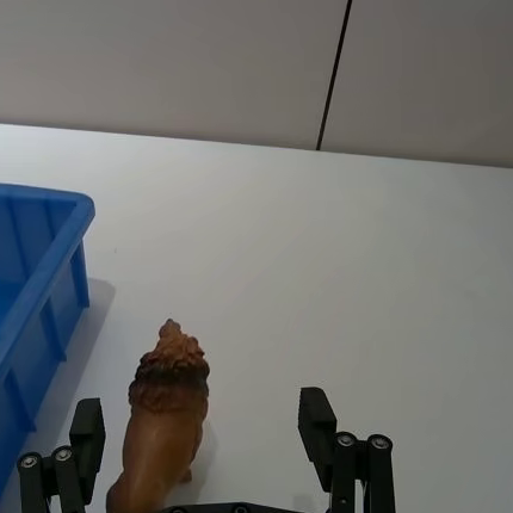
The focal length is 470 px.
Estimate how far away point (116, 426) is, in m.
0.245
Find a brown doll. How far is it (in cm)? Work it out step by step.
Pixel: (170, 388)
Edges: (130, 418), (201, 433)
Size in pixels = √((201 − 130)² + (433 − 418)²) = 73 px
True size ≈ 3.0 cm
Depth = focal length × true size ÷ size in pixels = 470 × 3.0 ÷ 73 = 19.3 cm
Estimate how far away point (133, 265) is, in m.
0.349
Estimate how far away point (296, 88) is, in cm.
47.6
